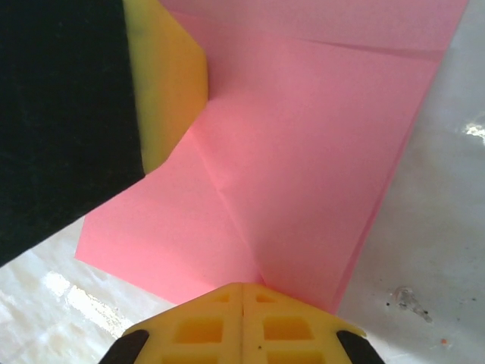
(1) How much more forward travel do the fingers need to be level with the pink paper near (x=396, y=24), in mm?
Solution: 6mm
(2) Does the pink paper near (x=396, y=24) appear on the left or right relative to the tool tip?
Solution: right
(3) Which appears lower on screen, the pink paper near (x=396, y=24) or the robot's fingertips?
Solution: the robot's fingertips
